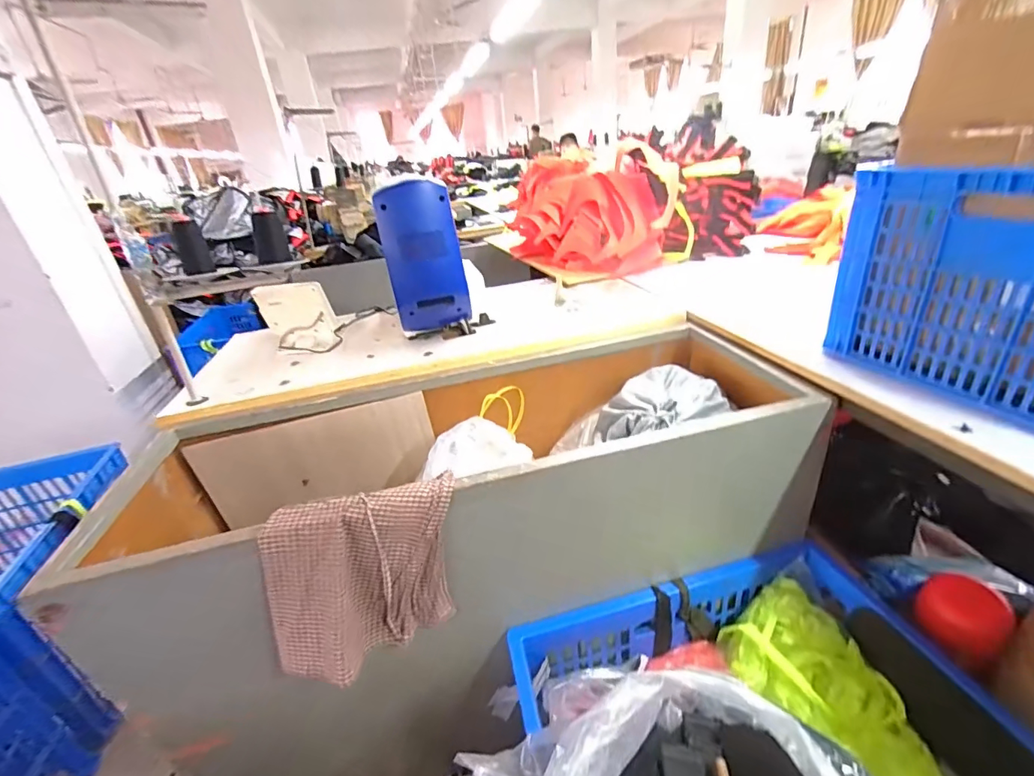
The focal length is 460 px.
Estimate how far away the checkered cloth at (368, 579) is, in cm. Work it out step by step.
Edge pixels: (345, 496), (345, 686)
Physical span: about 28.0 cm
Span in pixels = 686 - 496 = 190 px
Depth = focal length * physical span / span in pixels = 460 * 28.0 / 190 = 67.8 cm
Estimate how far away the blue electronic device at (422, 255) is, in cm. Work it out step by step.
Edge pixels: (403, 176), (438, 331)
Physical span: about 36.4 cm
Span in pixels = sqrt((438 - 403)^2 + (331 - 176)^2) = 159 px
Depth = focal length * physical span / span in pixels = 460 * 36.4 / 159 = 105.3 cm
